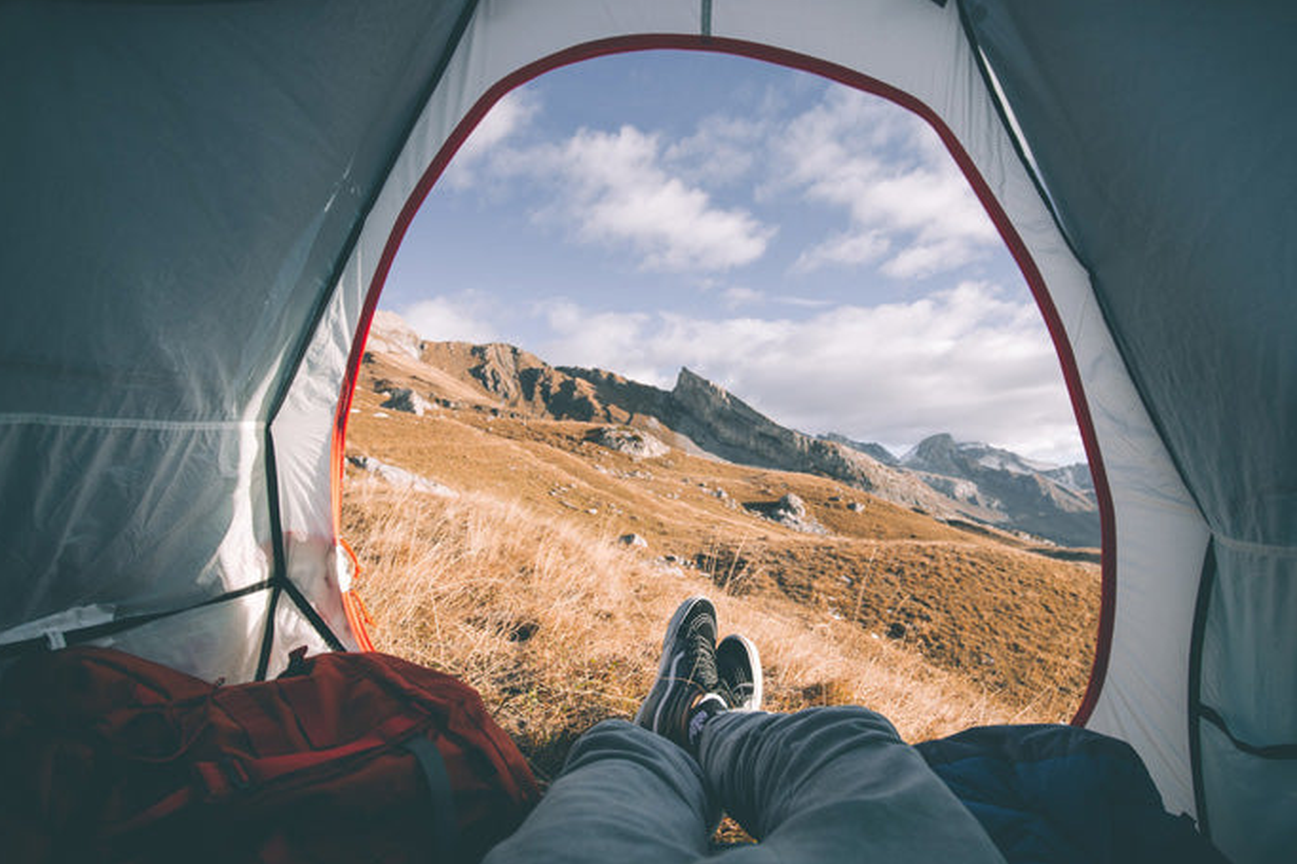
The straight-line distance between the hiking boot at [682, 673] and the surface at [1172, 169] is 42.0 inches.
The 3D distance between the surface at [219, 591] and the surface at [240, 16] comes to 33.2 inches.
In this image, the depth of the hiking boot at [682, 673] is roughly 42.7 inches.
